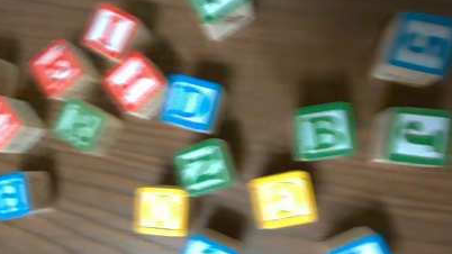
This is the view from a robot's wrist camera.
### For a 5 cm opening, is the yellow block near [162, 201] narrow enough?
Yes.

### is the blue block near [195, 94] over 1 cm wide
Yes.

